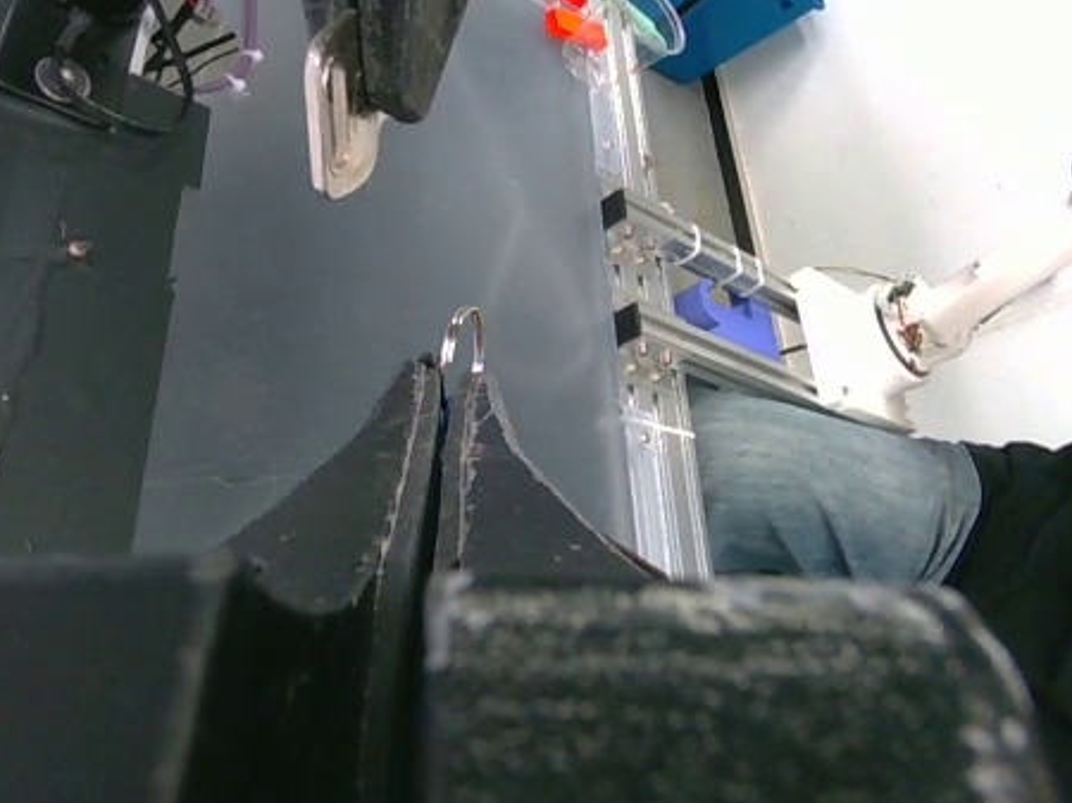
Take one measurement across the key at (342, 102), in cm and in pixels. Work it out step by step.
Real size ≈ 2.4 cm
Edges: (337, 18), (349, 194)
Size in pixels = √((349 − 337)² + (194 − 18)²) = 176 px
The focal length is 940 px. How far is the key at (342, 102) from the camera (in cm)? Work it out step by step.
Distance = focal length × real size / size in pixels = 940 × 2.4 / 176 = 12.8 cm
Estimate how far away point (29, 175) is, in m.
0.500
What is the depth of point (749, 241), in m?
2.753
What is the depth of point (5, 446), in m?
0.436
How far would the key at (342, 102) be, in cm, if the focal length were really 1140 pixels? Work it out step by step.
Distance = focal length × real size / size in pixels = 1140 × 2.4 / 176 = 15.5 cm
